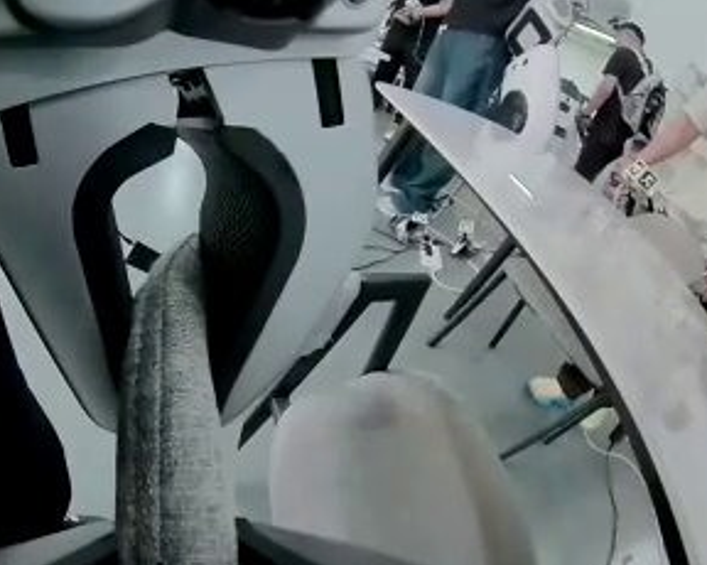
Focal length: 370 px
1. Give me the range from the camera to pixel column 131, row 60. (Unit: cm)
9.7 cm.
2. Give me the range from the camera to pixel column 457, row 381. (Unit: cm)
150.6 cm.
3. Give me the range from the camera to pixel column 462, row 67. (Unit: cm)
168.2 cm.
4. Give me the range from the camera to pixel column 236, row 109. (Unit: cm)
11.1 cm.
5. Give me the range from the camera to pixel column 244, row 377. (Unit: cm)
12.4 cm.
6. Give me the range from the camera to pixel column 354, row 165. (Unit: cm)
12.9 cm.
